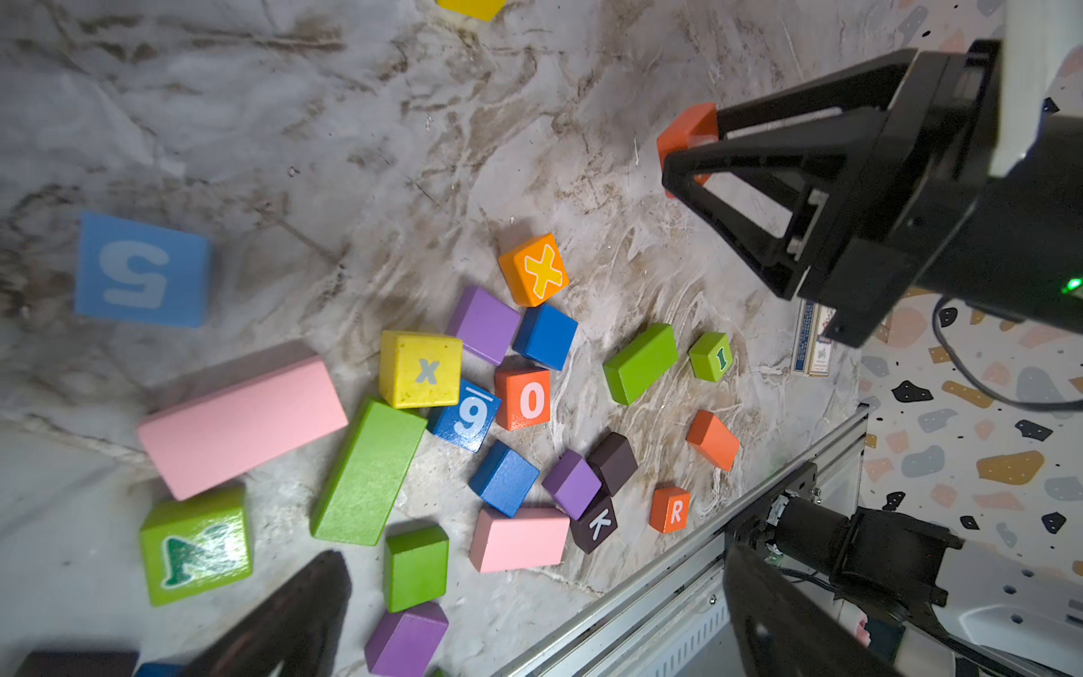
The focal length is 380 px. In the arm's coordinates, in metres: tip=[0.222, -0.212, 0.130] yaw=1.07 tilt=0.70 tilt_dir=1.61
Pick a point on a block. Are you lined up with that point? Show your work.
Block: at (208, 438)
Spot straight below the gripper: (406, 438)
Gap right in the image ≈ -0.071 m
Gap up in the image ≈ 0.015 m
Image right, in the arm's axes = (cos(yaw), sin(yaw)) = (cos(1.07), sin(1.07)) = (0.480, 0.877)
Image up, in the arm's axes = (-sin(yaw), cos(yaw)) = (-0.877, 0.480)
Move = gap right × image right + gap up × image up = -0.071 × (0.480, 0.877) + 0.015 × (-0.877, 0.480) = (-0.047, -0.055) m
New position = tip + move = (0.222, -0.212) + (-0.047, -0.055) = (0.175, -0.267) m
Length of the move = √((-0.047)² + (-0.055)²) = 0.072 m
Lined up (within 0.02 m)? 0.072 ≥ 0.02, so no
